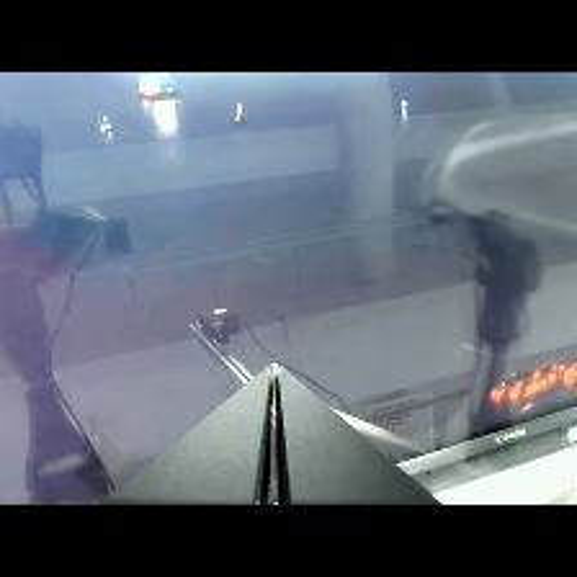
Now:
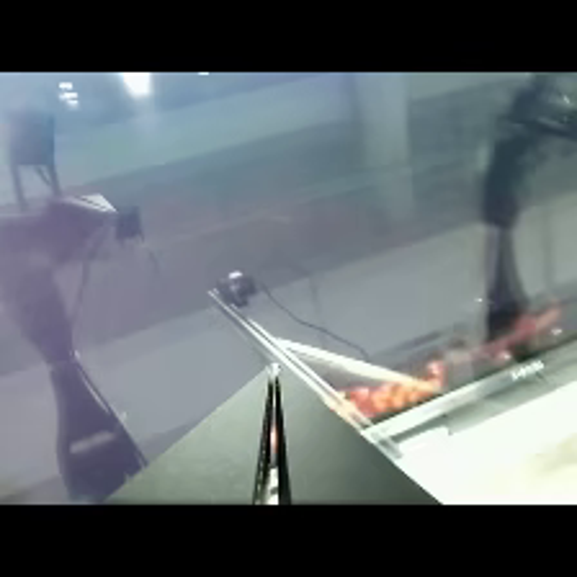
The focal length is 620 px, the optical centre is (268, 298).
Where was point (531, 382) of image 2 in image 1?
[514, 447]
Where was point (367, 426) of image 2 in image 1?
hidden
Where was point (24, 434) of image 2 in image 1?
out of view
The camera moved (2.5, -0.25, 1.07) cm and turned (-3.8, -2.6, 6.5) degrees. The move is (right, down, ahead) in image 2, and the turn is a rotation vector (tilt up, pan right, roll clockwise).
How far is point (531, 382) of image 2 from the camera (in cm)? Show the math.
Same point in image 1: (514, 447)
Lens distortion: small
Without the rotation = (514, 447) rotated by (3.8, 2.6, -6.5) degrees = (557, 376)
Parallax in x = 557 - 531 = 26 px
Pixels from centre = 557 - 268 = 289 px
Depth = (focal length * move right - pixels from centre * move ahead) / parallax = (620 * 2.5 - 289 * 1.07) / 26 = (1550 - 309.23) / 26 = 1240.77 / 26 = 47.7 cm
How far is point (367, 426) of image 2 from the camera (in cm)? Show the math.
Same point in image 1: hidden, so can't triangulate
Estimated depth: about 43.1 cm
